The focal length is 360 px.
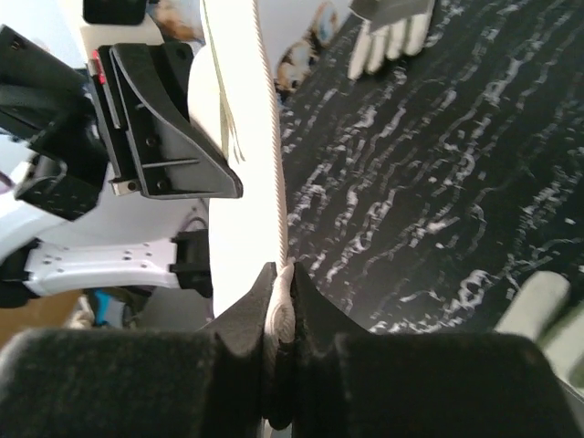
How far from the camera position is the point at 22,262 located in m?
0.473

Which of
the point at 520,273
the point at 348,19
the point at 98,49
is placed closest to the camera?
the point at 98,49

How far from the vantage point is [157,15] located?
0.621m

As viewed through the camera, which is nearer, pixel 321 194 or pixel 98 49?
pixel 98 49

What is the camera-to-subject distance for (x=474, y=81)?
0.469 m

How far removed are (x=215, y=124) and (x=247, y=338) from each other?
0.173m

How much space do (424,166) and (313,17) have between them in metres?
0.479

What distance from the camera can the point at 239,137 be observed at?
199 mm

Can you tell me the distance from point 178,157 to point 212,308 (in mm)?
485

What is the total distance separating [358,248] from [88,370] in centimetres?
48.0

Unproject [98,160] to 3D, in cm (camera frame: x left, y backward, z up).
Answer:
(18.2, -33.2, 5.9)

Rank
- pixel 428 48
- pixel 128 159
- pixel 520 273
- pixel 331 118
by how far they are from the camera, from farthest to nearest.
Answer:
pixel 331 118 > pixel 428 48 > pixel 520 273 > pixel 128 159

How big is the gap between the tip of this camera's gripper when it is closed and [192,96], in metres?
0.143

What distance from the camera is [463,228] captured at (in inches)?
16.09

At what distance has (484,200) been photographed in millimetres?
403

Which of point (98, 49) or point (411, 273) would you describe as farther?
point (411, 273)

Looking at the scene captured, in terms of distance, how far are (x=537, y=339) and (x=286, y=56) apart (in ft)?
2.277

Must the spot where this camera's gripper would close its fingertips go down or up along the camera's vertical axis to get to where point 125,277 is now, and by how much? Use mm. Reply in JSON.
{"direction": "down", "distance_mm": 57}

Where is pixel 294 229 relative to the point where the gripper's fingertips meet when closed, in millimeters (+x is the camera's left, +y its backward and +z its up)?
(-5, -449, 9)

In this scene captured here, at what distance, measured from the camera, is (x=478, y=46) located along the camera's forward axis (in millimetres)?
483

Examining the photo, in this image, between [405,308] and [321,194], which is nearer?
[405,308]

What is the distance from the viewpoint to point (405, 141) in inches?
20.02

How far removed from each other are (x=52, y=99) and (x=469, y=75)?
48.1 centimetres

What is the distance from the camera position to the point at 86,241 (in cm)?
77.1

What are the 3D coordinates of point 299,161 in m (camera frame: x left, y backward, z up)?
(-0.013, -0.654, 0.111)

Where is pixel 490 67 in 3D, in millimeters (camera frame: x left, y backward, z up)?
(-257, -460, 203)

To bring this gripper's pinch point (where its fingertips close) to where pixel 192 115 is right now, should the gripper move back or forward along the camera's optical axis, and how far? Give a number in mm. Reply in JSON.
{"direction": "forward", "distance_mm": 79}
